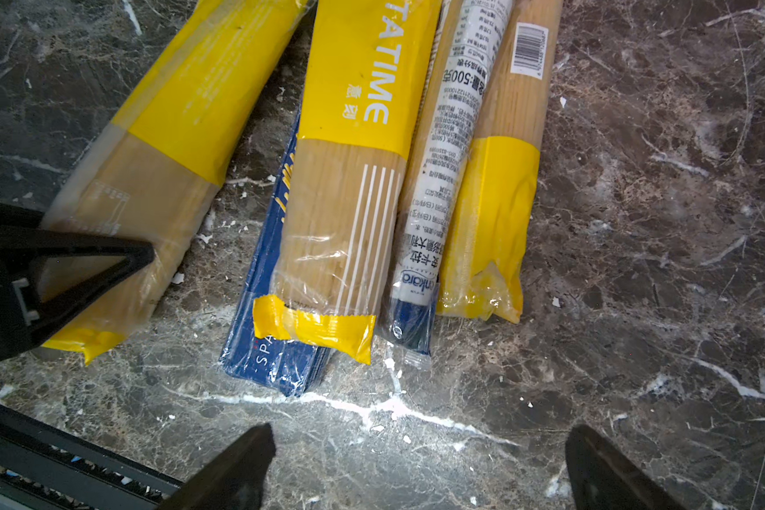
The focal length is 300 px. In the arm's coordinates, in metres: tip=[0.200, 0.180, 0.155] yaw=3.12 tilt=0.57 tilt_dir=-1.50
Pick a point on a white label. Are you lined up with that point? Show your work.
White label: at (449, 150)
Going straight down, the gripper lands at: (426, 358)
Offset right in the picture ≈ 0.019 m
Offset up in the picture ≈ 0.136 m
Picture right, in the arm's axes = (cos(yaw), sin(yaw)) = (cos(3.12), sin(3.12)) = (-1.000, 0.022)
Picture up, in the arm's axes = (-sin(yaw), cos(yaw)) = (-0.022, -1.000)
Move = offset right × picture right + offset up × picture up = 0.019 × (-1.000, 0.022) + 0.136 × (-0.022, -1.000) = (-0.022, -0.136) m
Goal = tip + move = (0.200, 0.180) + (-0.022, -0.136) = (0.178, 0.044) m
Distance to move = √((-0.022)² + (-0.136)²) = 0.138 m
Lined up (within 0.02 m)? 0.138 ≥ 0.02, so no
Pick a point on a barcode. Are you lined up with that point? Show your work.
Barcode: at (530, 50)
Going straight down, the gripper lands at: (426, 358)
Offset right in the picture ≈ 0.080 m
Offset up in the picture ≈ 0.216 m
Picture right, in the arm's axes = (cos(yaw), sin(yaw)) = (cos(3.12), sin(3.12)) = (-1.000, 0.022)
Picture up, in the arm's axes = (-sin(yaw), cos(yaw)) = (-0.022, -1.000)
Move = offset right × picture right + offset up × picture up = 0.080 × (-1.000, 0.022) + 0.216 × (-0.022, -1.000) = (-0.085, -0.214) m
Goal = tip + move = (0.200, 0.180) + (-0.085, -0.214) = (0.115, -0.034) m
Distance to move = √((-0.085)² + (-0.214)²) = 0.230 m
Lined up (within 0.02 m)? 0.230 ≥ 0.02, so no
